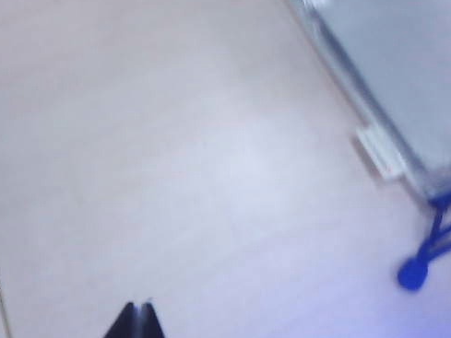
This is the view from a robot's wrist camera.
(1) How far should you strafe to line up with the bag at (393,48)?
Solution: 17.4 centimeters to the right
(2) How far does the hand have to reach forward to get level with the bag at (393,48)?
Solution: 26.4 centimeters
